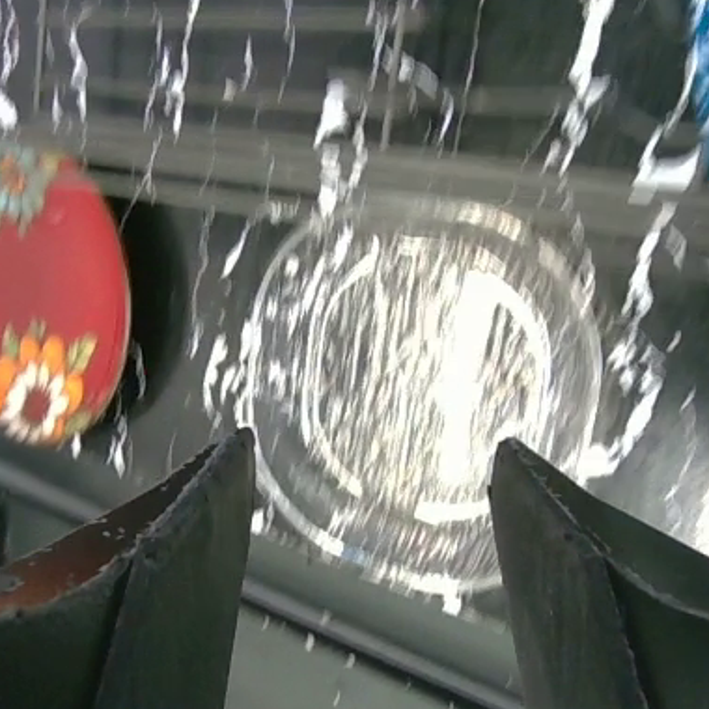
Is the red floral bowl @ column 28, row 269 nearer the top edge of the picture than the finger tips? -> Yes.
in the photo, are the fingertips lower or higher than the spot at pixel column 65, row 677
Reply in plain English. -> The fingertips are higher in the photo.
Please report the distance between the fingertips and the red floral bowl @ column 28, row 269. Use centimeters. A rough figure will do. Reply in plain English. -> The Euclidean distance from the gripper fingertips to the red floral bowl is 31 cm.
